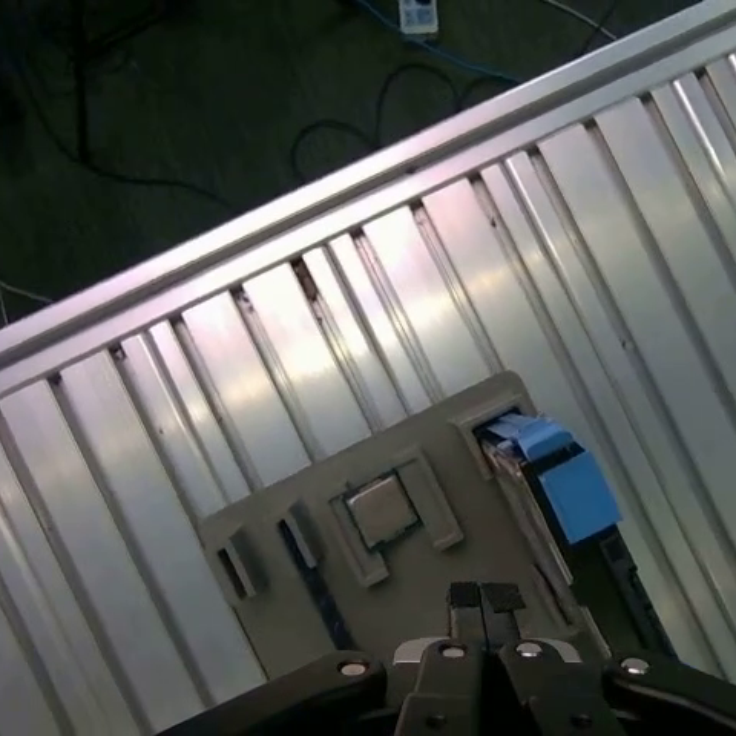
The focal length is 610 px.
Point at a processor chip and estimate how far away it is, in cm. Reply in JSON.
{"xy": [379, 511], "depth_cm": 34.4}
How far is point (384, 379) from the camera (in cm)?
36.4
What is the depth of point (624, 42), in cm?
37.4
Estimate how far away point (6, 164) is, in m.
1.183
